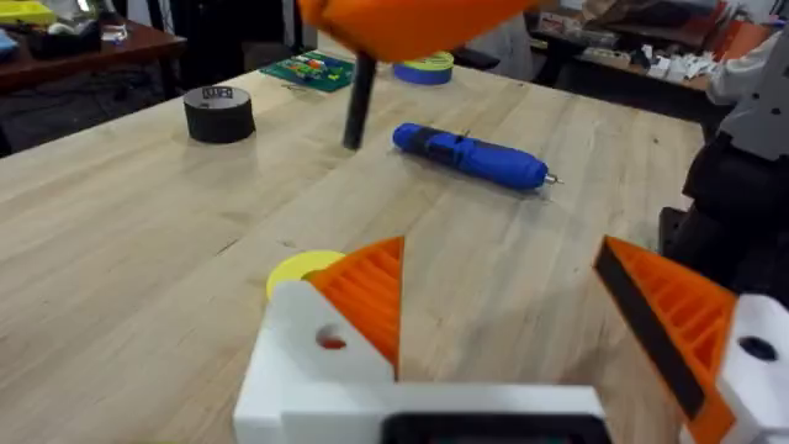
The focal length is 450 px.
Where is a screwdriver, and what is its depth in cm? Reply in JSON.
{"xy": [471, 157], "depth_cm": 55.9}
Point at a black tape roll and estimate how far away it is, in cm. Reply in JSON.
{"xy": [220, 114], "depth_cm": 56.3}
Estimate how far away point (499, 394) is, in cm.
10.0
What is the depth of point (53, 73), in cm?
103.4
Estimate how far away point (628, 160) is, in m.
0.67
